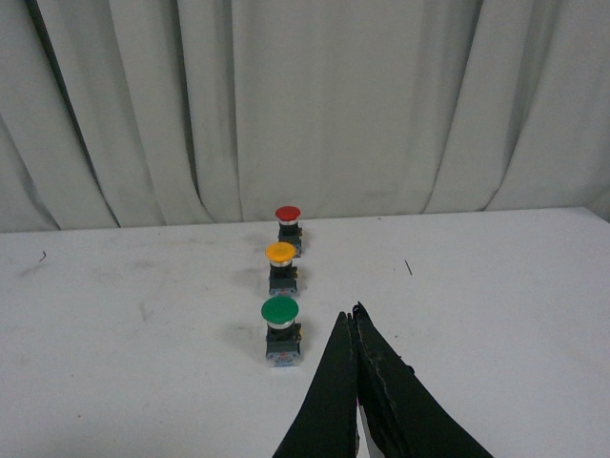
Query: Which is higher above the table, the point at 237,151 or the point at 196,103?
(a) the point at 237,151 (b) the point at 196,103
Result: b
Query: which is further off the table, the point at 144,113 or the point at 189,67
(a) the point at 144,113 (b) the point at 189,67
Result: b
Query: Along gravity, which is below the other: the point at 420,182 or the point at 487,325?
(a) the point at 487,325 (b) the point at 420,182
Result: a
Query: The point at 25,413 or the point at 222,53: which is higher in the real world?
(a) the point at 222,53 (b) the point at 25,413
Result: a
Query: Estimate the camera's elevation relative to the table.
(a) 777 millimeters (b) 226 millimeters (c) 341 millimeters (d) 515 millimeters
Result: c
